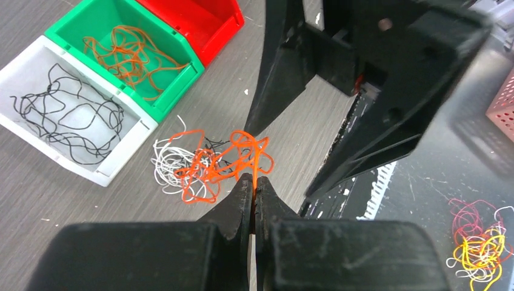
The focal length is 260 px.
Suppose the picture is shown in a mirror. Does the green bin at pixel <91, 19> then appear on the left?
no
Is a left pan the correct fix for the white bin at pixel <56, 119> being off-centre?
yes
